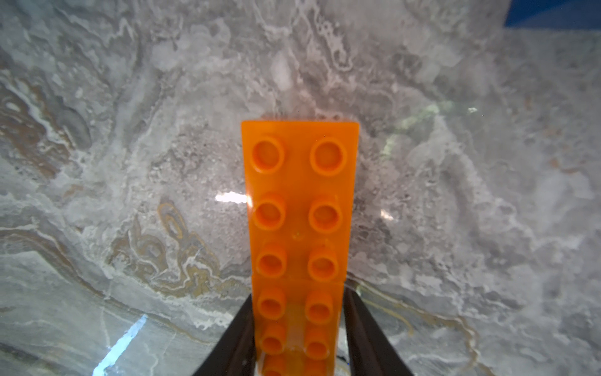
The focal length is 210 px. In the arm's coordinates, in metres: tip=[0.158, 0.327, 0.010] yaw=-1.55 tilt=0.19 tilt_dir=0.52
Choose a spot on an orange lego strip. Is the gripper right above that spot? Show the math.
Orange lego strip: pixel (299, 209)
Where the gripper would land: (302, 304)
Offset right in the image ≈ 0.000 m
Offset up in the image ≈ 0.051 m
Image right, in the arm's axes = (cos(yaw), sin(yaw)) = (cos(-1.55), sin(-1.55)) = (0.021, -1.000)
Image up, in the arm's axes = (-sin(yaw), cos(yaw)) = (1.000, 0.021)
Move = offset right · image right + offset up · image up = 0.000 · (0.021, -1.000) + 0.051 · (1.000, 0.021) = (0.051, 0.001) m
Goal = tip + move = (0.158, 0.327) + (0.051, 0.001) = (0.209, 0.328) m
Distance to move = √(0.051² + 0.001²) = 0.051 m
Lined up (within 0.02 m)? 0.051 ≥ 0.02, so no
